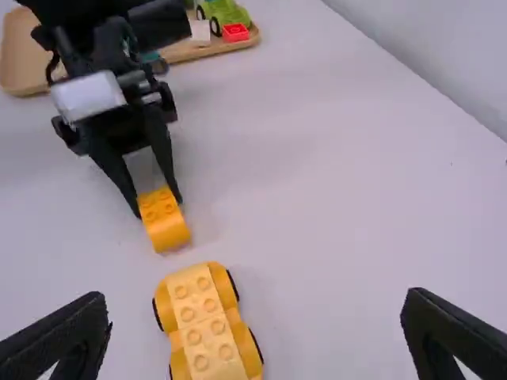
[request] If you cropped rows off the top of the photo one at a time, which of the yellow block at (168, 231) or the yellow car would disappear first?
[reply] The yellow block
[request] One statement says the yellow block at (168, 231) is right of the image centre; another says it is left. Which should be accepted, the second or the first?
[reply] The second
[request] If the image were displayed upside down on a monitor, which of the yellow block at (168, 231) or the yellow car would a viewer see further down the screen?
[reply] The yellow block
